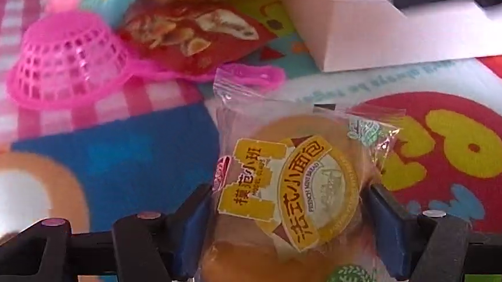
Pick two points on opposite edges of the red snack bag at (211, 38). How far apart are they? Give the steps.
Actual size ≈ 9.0 cm
Endpoints: (126, 40), (274, 37)
Size in the image = √((274 − 126)² + (40 − 37)²) = 148 px
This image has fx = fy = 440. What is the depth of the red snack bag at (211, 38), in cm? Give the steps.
Depth = focal length × actual size / size in the image = 440 × 9.0 / 148 = 26.8 cm
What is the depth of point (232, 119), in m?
0.15
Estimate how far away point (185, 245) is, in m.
0.10
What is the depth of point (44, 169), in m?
0.18
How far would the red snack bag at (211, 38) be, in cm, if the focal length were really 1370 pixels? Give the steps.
Depth = focal length × actual size / size in the image = 1370 × 9.0 / 148 = 83.3 cm
